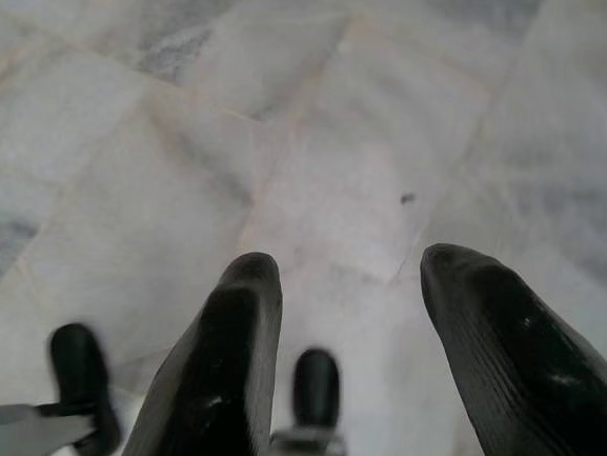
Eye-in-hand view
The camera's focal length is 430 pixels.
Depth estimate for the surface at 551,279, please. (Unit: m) Close to 0.663 m.
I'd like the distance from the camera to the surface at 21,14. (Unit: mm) 731 mm or so.
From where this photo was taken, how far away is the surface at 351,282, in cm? Estimated at 66.0 cm.
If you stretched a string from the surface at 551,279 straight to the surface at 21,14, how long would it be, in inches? It's about 38.9 in.
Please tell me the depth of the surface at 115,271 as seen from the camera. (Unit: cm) 66.4 cm or so.
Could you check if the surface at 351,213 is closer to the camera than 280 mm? no
